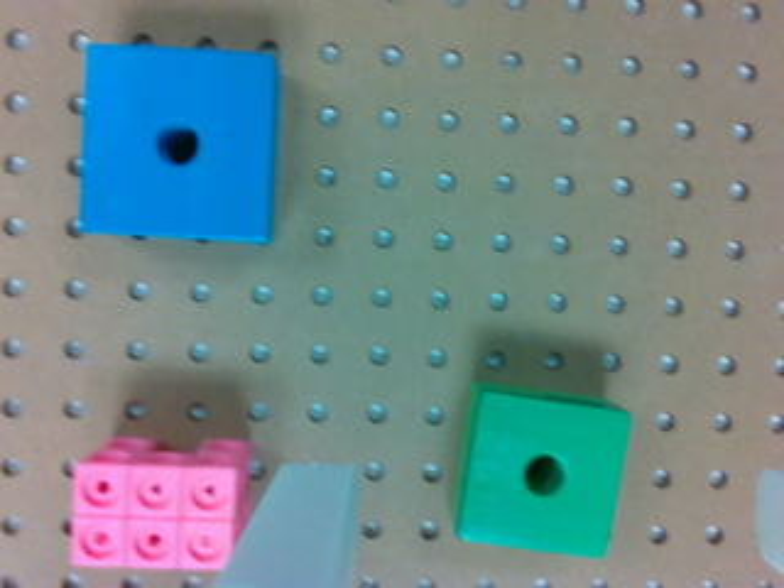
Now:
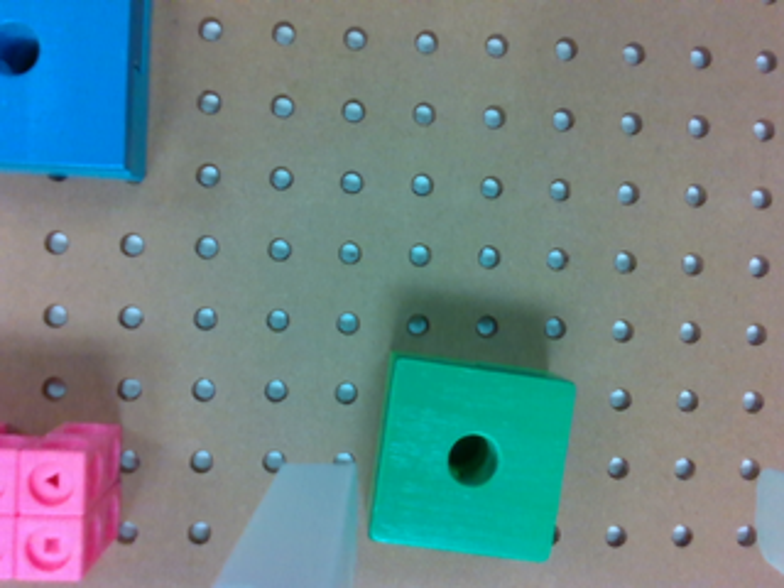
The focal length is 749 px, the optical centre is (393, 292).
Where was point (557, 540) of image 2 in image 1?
[609, 539]
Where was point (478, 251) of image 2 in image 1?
[548, 297]
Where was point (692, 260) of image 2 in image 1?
[730, 305]
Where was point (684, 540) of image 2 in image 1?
[716, 538]
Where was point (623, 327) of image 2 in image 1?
[670, 361]
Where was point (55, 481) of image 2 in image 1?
[210, 491]
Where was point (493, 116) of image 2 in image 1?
[564, 184]
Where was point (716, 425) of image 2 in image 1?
[746, 444]
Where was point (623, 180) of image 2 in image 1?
[674, 237]
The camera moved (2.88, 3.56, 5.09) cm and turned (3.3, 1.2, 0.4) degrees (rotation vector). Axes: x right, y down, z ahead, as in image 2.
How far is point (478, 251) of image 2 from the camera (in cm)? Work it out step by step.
Same point in image 1: (548, 297)
Lens distortion: small
Without the rotation = (548, 297) rotated by (-3.3, -1.2, -0.4) degrees = (532, 339)
Parallax in y = 339 - 251 = 88 px
Pixels from centre = 339 - 292 = 47 px
Depth = (focal length * move down - pixels from centre * move ahead) / parallax = (749 * 3.56 - 47 * 5.09) / 88 = (2666.44 - 239.23) / 88 = 2427.21 / 88 = 27.6 cm
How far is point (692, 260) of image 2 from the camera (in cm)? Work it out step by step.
Same point in image 1: (730, 305)
Lens distortion: small
Without the rotation = (730, 305) rotated by (-3.3, -1.2, -0.4) degrees = (712, 346)
Parallax in y = 346 - 260 = 86 px
Pixels from centre = 346 - 292 = 54 px
Depth = (focal length * move down - pixels from centre * move ahead) / parallax = (749 * 3.56 - 54 * 5.09) / 86 = (2666.44 - 274.86) / 86 = 2391.58 / 86 = 27.8 cm
